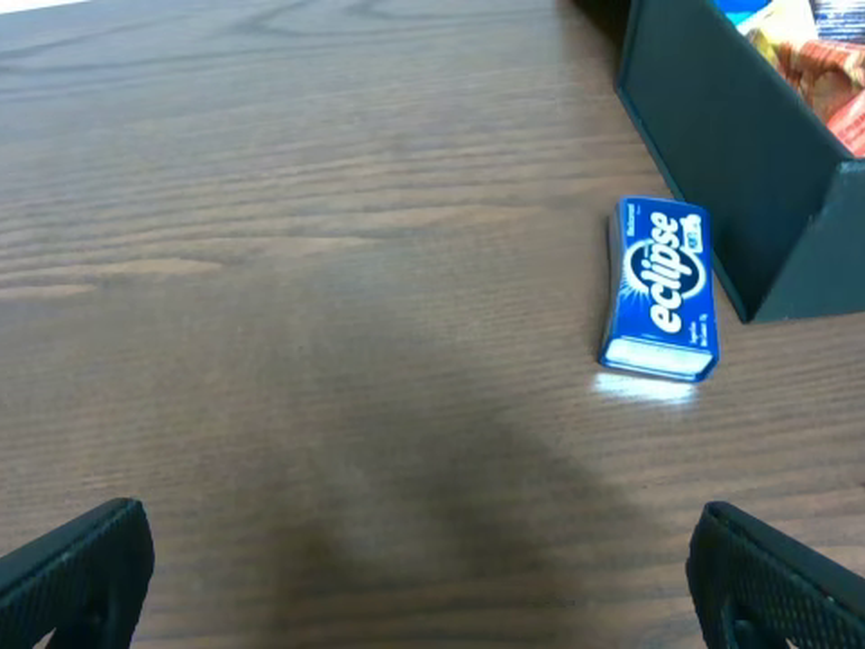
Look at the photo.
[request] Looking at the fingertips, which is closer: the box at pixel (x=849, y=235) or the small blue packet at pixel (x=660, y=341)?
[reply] the small blue packet
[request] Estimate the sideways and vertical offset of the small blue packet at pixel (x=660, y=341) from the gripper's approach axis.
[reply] right by 8.8 cm, then down by 2.5 cm
